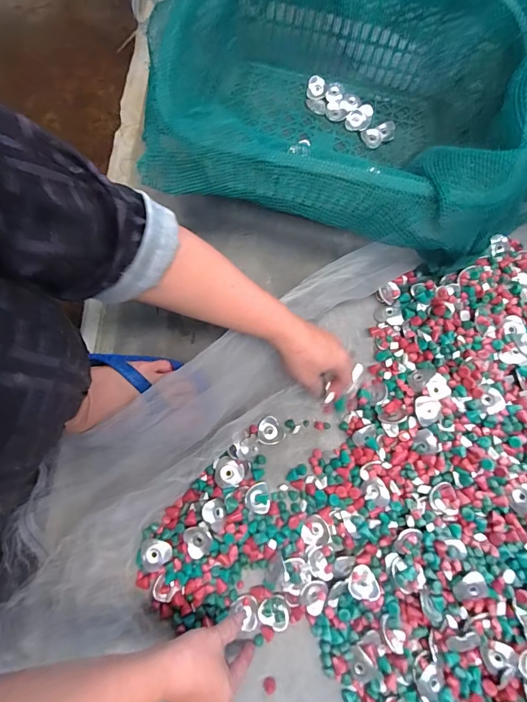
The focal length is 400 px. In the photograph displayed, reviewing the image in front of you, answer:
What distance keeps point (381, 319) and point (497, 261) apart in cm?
19.7

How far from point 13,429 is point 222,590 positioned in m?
0.411

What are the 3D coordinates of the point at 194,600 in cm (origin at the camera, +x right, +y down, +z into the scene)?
(-8.5, 29.3, 50.8)

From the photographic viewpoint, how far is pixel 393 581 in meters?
0.509

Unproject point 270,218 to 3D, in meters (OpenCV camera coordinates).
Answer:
(0.009, -0.207, 0.598)

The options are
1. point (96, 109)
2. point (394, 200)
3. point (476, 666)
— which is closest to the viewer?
point (394, 200)

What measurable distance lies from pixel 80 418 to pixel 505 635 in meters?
0.551

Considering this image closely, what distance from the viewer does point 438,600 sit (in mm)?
515

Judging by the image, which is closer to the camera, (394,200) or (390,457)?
(394,200)

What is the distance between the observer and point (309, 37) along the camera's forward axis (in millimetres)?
592

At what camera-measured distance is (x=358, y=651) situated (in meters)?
0.512

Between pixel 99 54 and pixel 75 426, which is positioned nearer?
pixel 75 426

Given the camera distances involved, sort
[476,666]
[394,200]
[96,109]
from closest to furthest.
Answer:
[394,200] < [476,666] < [96,109]

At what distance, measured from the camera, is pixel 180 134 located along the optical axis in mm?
418

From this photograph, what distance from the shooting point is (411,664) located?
0.511 meters

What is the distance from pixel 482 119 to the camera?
58.3 cm

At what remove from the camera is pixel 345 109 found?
63.1 cm

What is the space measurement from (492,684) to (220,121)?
72.5 centimetres

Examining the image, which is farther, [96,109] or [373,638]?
[96,109]

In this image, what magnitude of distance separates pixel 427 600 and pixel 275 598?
0.180 m

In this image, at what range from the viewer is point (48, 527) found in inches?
19.81

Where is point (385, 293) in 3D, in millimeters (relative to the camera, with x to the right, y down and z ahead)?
(175, -87, 584)

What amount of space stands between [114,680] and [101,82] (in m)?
0.961
